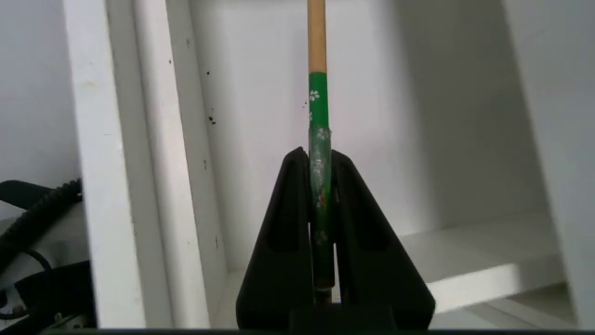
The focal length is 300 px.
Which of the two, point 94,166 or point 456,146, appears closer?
point 94,166

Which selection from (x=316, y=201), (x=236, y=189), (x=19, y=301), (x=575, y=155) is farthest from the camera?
(x=19, y=301)

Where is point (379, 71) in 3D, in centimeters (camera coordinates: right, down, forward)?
(8.2, -9.5, 29.2)

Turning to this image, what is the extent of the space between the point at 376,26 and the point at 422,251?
0.213 metres

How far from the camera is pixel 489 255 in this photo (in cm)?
19.5

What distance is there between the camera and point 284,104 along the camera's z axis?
0.281m

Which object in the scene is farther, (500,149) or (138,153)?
(500,149)

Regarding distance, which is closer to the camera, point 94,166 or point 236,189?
point 94,166

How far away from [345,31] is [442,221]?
0.205 meters

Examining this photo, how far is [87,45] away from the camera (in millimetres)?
122

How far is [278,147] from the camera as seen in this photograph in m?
0.279

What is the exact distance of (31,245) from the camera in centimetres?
39.2

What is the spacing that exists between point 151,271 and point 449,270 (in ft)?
0.544

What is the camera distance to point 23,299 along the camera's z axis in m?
0.390

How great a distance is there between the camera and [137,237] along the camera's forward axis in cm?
12.4

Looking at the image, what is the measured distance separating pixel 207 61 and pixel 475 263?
27.2cm

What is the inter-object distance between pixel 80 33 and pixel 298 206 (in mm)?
113

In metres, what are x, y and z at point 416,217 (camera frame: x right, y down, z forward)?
(0.115, 0.046, 0.288)

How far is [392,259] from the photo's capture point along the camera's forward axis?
0.261 feet

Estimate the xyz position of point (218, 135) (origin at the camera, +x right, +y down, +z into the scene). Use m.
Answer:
(-0.073, -0.032, 0.288)

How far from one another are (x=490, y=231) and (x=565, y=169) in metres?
0.133

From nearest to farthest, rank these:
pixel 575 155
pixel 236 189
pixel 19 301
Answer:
pixel 575 155 < pixel 236 189 < pixel 19 301

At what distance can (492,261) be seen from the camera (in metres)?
0.181
